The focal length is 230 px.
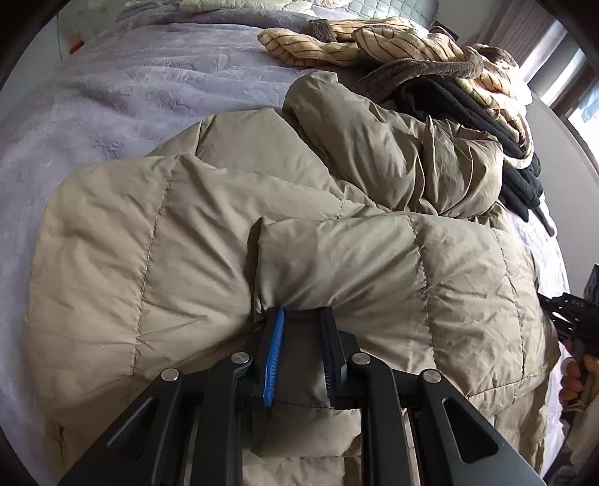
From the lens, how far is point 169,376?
6.3cm

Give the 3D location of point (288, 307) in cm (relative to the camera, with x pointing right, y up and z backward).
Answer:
(-0.5, -2.5, -10.5)

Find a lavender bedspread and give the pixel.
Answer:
(124, 97)

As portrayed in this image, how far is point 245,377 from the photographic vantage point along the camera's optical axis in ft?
0.230

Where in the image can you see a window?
[577,97]

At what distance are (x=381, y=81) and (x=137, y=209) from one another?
0.327m

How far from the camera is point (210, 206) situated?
0.105 metres

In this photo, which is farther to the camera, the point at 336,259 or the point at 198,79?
the point at 198,79

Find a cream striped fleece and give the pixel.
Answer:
[374,45]

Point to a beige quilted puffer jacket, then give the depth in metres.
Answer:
(210, 232), 0.102 metres

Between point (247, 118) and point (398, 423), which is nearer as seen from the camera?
point (398, 423)

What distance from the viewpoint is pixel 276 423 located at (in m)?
0.079

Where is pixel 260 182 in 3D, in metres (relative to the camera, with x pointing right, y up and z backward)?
(-0.021, 0.037, -0.117)

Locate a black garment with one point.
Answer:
(487, 123)

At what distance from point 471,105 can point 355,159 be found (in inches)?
11.35

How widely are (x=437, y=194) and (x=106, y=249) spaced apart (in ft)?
0.733

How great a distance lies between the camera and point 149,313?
0.285 feet

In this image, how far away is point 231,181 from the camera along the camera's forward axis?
0.113 m

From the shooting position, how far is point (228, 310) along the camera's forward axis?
10.0 cm

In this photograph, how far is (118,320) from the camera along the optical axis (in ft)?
0.261

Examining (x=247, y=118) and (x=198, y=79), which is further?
(x=198, y=79)

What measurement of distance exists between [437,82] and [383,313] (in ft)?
1.087
